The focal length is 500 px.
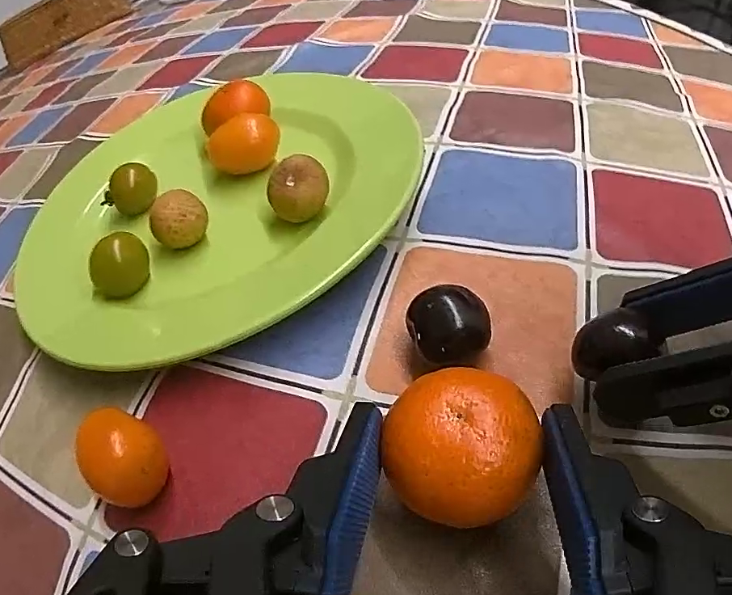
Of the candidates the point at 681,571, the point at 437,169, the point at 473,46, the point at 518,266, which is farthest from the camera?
the point at 473,46

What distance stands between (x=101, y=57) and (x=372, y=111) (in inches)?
19.58

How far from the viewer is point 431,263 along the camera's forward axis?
0.195 m

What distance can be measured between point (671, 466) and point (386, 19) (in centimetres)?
43.3

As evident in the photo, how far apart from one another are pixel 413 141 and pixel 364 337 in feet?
0.324

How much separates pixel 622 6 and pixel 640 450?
0.479 meters

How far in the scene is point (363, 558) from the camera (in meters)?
0.126

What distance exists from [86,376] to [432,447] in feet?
0.508

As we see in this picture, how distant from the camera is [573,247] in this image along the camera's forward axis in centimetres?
18.9

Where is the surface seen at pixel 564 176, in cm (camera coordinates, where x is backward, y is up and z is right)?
(-22.1, 5.9, 9.4)

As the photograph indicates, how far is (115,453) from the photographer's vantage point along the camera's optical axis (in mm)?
131

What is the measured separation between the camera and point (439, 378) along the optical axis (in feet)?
0.388

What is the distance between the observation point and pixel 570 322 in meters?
0.165

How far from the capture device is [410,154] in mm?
213

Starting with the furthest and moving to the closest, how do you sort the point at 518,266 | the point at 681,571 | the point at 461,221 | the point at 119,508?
the point at 461,221 > the point at 518,266 > the point at 119,508 > the point at 681,571

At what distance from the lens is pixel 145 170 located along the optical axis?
0.238 m

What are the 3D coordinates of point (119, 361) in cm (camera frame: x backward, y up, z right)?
(-15.9, -2.2, -8.8)

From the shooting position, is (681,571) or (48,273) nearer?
(681,571)

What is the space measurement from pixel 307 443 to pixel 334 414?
0.53 inches

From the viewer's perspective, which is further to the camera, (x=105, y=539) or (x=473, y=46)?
(x=473, y=46)

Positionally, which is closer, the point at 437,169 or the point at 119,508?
the point at 119,508

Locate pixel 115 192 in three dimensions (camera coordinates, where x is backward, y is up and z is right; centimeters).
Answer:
(-23.0, 5.2, -13.1)

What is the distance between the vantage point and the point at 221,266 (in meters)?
0.206
